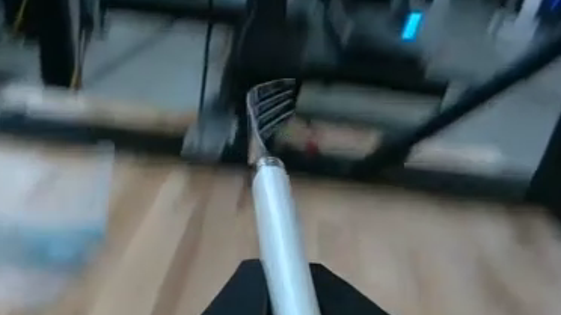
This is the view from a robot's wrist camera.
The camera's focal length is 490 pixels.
Work out how far the point at (116, 88) is from the camera's viewpoint. Use centimeters. 327.0 centimeters
Q: distance between the point at (116, 88) and the point at (175, 213) (centimeters)? 299.6 centimeters
Where along the depth axis is the point at (6, 44), counting from the camera (centimeters)? 378.7 centimeters
I need to know which is nearer the camera, the point at (424, 68) or the point at (175, 213). the point at (175, 213)
Looking at this photo, what's the depth of the point at (61, 247) (centimeters)? 41.1 centimeters
Which one is deeper in the image, the point at (501, 293) or the point at (26, 3)? the point at (26, 3)
